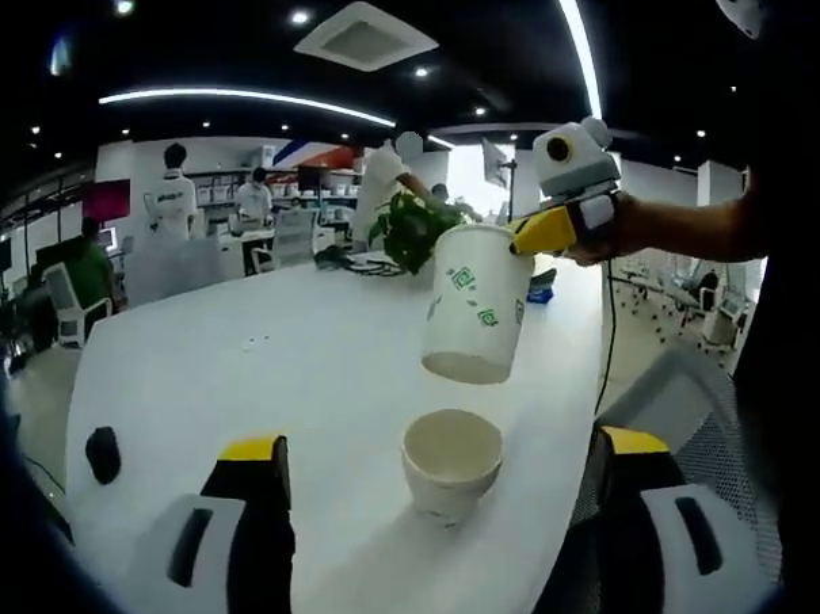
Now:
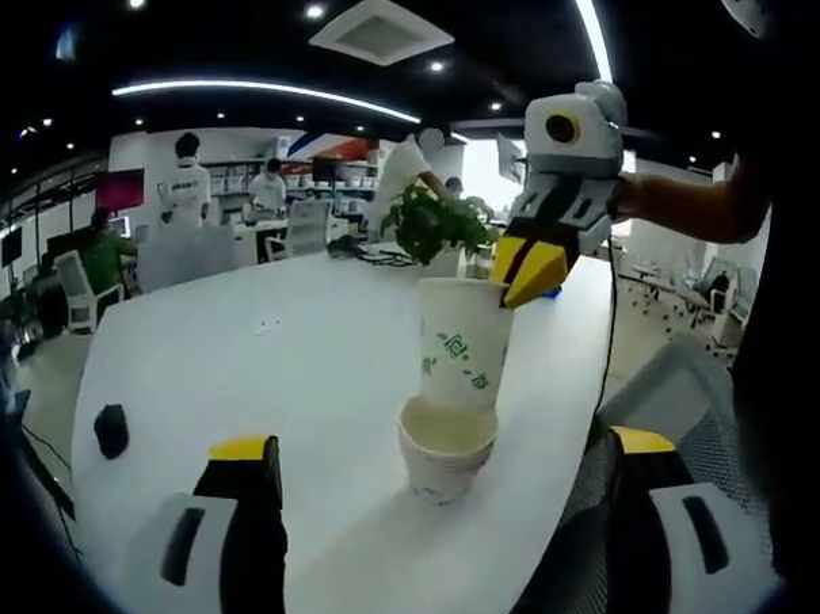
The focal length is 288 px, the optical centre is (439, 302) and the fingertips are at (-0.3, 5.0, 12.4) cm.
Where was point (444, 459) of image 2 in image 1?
[450, 485]
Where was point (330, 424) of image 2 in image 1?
[327, 444]
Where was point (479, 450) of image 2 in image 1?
[485, 475]
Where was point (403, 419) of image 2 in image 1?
[406, 444]
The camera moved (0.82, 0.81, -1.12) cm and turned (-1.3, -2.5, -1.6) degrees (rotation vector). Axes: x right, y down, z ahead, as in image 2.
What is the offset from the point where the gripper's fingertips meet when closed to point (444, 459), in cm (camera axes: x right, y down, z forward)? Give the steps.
In image 1: (450, 485)
Lens distortion: too large to triangulate
Estimated depth ≈ 17.5 cm
Right of the camera ≈ 0.3 cm
Down from the camera ≈ 10.7 cm
From the fingertips = (right, down, depth) - fingertips = (0.3, 10.7, 17.5) - (-0.3, 5.0, 12.4) = (0.6, 5.7, 5.1) cm
Between the fingers? no
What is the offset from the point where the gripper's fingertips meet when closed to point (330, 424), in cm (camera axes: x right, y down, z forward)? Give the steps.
In image 1: (327, 444)
Lens distortion: too large to triangulate
Estimated depth ≈ 31.0 cm
Right of the camera ≈ -13.4 cm
Down from the camera ≈ 14.9 cm
From the fingertips = (right, down, depth) - fingertips = (-13.4, 14.9, 31.0) - (-0.3, 5.0, 12.4) = (-13.1, 9.9, 18.6) cm
Between the fingers? no
